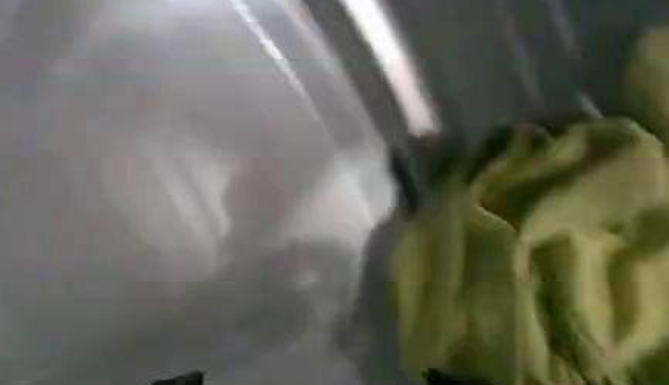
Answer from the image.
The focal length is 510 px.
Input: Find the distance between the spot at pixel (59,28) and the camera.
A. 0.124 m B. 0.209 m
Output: B
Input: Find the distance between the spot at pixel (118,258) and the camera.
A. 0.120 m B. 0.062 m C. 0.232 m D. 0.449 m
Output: C
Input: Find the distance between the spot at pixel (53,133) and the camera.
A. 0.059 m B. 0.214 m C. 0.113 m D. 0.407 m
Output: B
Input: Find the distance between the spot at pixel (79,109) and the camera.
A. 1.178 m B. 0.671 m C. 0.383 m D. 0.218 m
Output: D
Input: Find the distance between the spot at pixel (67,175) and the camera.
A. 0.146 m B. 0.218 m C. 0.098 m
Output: B
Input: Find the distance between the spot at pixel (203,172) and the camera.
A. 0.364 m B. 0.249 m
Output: B
